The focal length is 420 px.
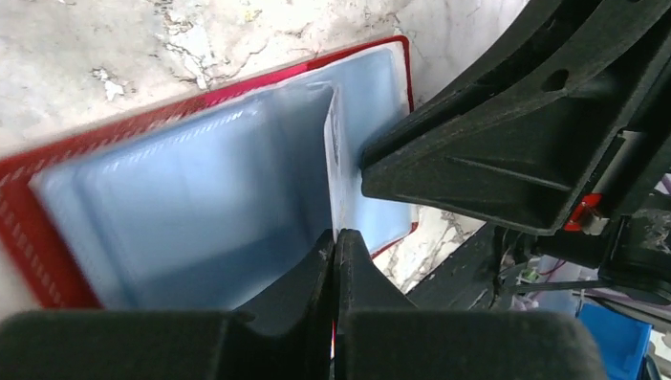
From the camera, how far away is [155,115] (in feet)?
0.39

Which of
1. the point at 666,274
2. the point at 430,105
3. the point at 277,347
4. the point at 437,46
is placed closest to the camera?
the point at 277,347

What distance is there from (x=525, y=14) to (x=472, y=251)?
20.3 cm

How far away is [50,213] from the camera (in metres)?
0.11

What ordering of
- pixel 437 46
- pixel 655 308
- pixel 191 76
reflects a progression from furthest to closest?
pixel 655 308 → pixel 437 46 → pixel 191 76

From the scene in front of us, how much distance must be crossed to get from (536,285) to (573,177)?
0.32 m

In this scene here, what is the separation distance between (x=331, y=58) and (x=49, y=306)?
120mm

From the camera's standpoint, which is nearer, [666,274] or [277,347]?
[277,347]

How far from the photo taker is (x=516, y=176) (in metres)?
0.16

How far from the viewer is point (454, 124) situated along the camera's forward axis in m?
0.15

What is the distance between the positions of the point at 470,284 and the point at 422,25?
0.700 feet

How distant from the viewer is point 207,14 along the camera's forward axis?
4.87 inches

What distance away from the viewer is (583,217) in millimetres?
163

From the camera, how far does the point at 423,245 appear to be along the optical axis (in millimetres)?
257

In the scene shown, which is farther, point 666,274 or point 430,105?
point 666,274

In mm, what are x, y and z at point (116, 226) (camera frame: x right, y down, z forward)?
(-60, 10, 116)

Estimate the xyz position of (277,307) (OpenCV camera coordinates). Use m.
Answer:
(-0.011, 0.022, 0.079)

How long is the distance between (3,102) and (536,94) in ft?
0.48

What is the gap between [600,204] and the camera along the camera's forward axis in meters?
0.16

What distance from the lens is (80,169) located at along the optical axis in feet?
0.35

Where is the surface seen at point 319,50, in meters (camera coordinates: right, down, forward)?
(-0.006, -0.053, 0.158)

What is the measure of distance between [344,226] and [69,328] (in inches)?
5.58
